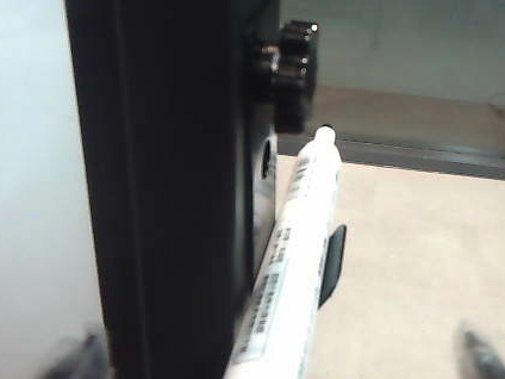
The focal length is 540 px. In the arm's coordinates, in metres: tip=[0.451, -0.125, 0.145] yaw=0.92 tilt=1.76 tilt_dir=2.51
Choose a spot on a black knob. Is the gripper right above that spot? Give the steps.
Black knob: pixel (285, 74)
Where the gripper would land: (281, 355)
Error right in the image ≈ -0.004 m
Error up in the image ≈ 0.017 m
Image right, in the arm's axes = (cos(yaw), sin(yaw)) = (cos(0.92), sin(0.92)) = (0.606, 0.796)
Image up, in the arm's axes = (-sin(yaw), cos(yaw)) = (-0.796, 0.606)
Move = error right × image right + error up × image up = -0.004 × (0.606, 0.796) + 0.017 × (-0.796, 0.606) = (-0.016, 0.007) m
New position = tip + move = (0.451, -0.125) + (-0.016, 0.007) = (0.435, -0.118) m
Distance to move = √((-0.016)² + 0.007²) = 0.017 m
Lined up (within 0.02 m)? 0.017 < 0.02, so yes
